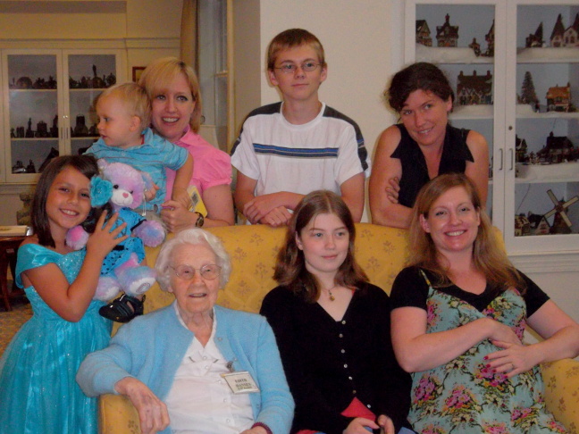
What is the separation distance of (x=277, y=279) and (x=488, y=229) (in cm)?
76

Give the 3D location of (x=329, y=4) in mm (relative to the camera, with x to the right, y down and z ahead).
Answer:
(228, -1223, 3662)

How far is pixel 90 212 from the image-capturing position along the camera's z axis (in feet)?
6.90

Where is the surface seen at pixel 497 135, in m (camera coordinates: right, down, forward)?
(1.30, -0.51, 3.99)

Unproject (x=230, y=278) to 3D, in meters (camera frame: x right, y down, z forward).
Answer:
(-0.22, 0.23, 2.35)

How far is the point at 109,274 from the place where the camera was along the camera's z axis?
2070 mm

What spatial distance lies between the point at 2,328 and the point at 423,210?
13.6 ft

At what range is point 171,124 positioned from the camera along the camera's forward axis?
2.43m

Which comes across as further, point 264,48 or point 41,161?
point 41,161

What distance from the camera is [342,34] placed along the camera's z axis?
3711 millimetres

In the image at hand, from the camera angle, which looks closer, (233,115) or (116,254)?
(116,254)

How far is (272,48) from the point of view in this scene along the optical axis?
2.56 m

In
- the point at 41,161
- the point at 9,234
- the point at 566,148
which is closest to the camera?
the point at 566,148

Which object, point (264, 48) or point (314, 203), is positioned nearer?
point (314, 203)

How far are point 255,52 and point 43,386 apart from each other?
2288 mm

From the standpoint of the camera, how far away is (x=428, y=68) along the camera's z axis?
251 cm

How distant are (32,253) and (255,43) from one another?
2.11m

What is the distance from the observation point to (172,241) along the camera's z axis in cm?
202

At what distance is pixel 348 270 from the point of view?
220 centimetres

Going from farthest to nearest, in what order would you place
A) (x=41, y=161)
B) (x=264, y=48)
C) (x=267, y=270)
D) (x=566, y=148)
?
(x=41, y=161) > (x=566, y=148) > (x=264, y=48) > (x=267, y=270)

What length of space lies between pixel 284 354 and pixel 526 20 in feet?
9.96

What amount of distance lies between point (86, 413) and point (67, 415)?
6cm

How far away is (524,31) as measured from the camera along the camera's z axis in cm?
407
